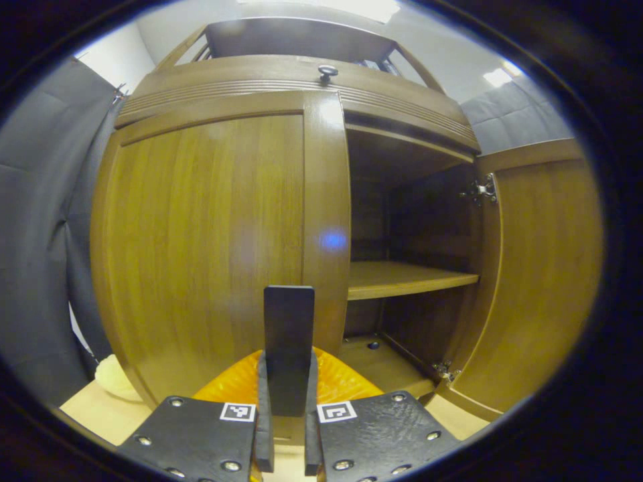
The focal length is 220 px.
Comparing point column 250, row 264 with point column 441, row 161, the nearer to the camera is point column 250, row 264.
Looking through the camera, point column 106, row 285 is about 14 centimetres away.
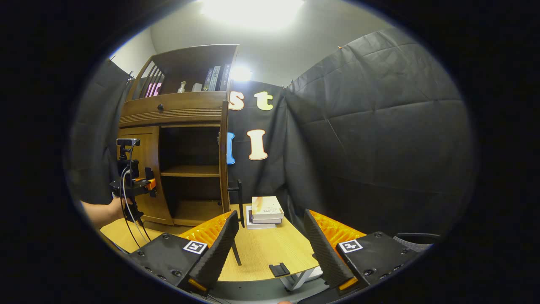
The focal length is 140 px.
Comparing point column 363, row 191 with point column 312, row 175, the nearer to the camera is point column 363, row 191.
Looking through the camera, point column 207, row 61 is about 59 centimetres away.
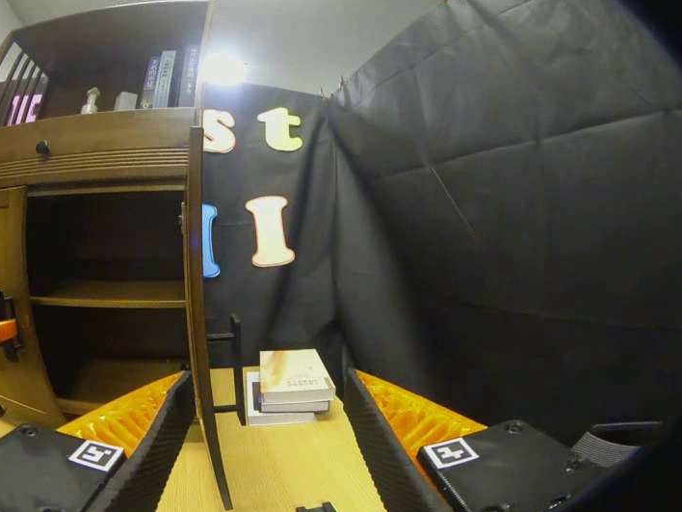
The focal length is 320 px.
Comparing point column 386, row 238 with point column 505, row 135, the nearer to the camera is point column 505, row 135.
Looking through the camera, point column 188, row 45 is about 53 centimetres away.
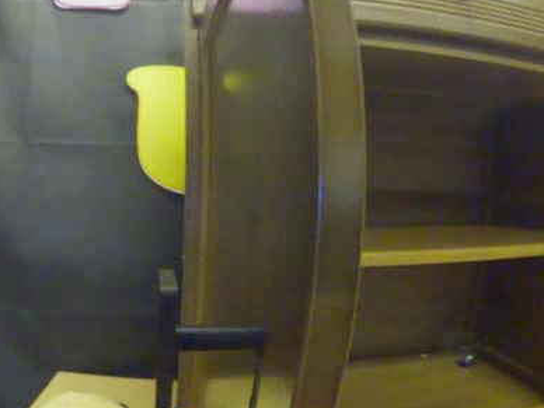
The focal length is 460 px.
Comparing point column 335, row 66 with point column 147, row 229, the nearer to the camera is point column 335, row 66.
Looking through the camera, point column 35, row 39 is about 82 centimetres away.
